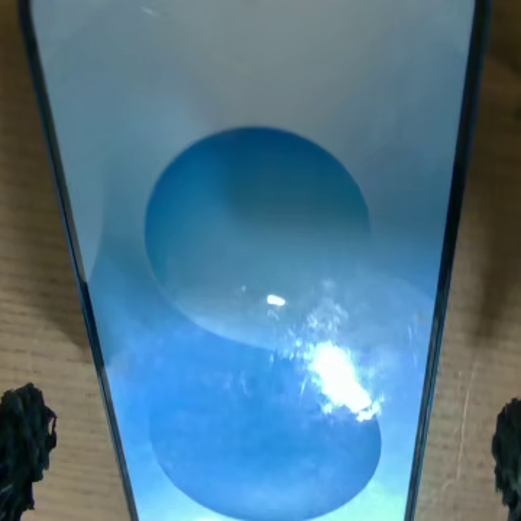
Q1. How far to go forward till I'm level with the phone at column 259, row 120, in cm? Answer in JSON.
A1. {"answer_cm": 1.2}

